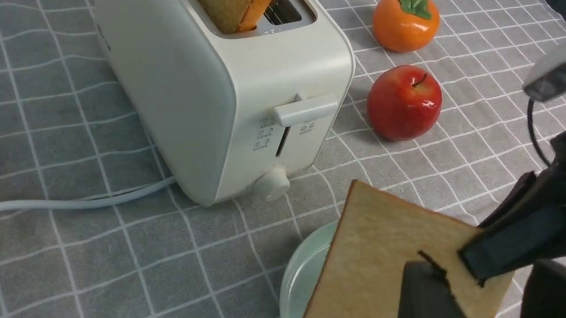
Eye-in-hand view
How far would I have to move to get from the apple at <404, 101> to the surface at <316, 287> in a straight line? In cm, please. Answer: 25.6 centimeters
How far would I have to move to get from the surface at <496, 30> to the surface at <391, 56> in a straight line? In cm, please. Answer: 27.5 centimeters
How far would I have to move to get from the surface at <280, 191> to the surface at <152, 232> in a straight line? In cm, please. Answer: 11.2 centimeters
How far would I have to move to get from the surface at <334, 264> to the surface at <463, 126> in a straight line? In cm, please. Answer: 38.4 centimeters
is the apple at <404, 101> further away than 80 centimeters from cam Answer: no
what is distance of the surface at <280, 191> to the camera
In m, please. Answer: 0.441 meters
